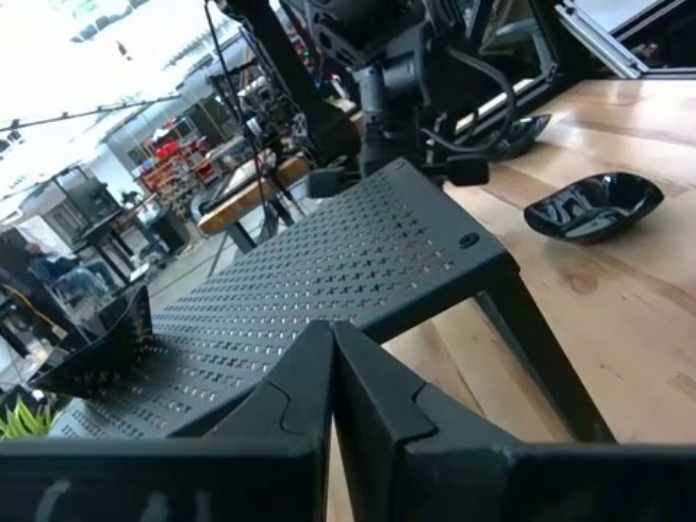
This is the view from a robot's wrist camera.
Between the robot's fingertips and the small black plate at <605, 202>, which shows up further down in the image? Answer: The robot's fingertips.
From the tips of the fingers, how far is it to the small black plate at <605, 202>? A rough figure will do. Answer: Approximately 36 centimetres.
